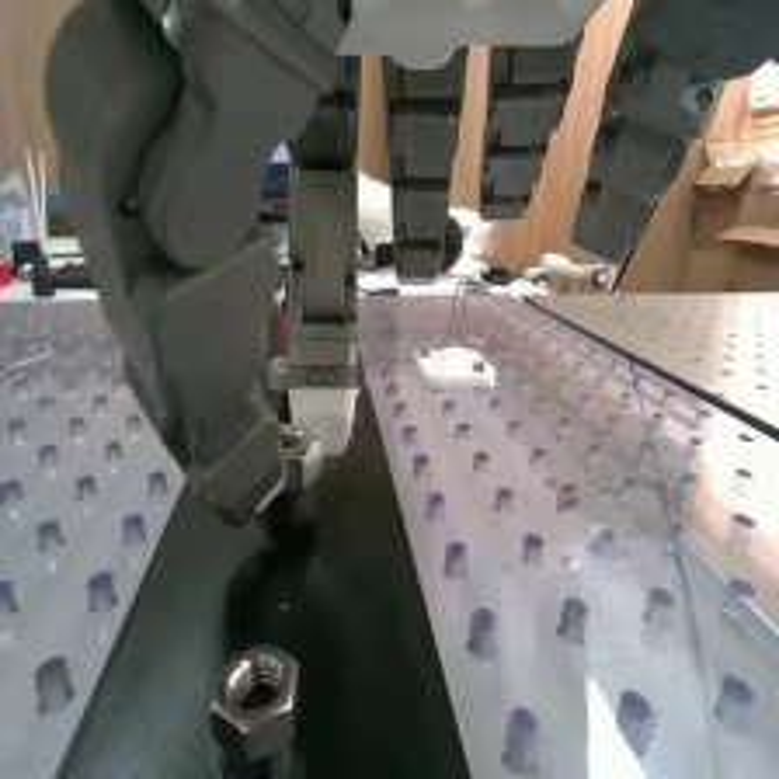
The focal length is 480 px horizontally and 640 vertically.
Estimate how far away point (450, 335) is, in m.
0.346
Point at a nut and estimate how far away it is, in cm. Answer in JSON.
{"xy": [252, 711], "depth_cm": 7.1}
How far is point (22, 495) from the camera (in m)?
0.164
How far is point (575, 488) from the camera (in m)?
0.174
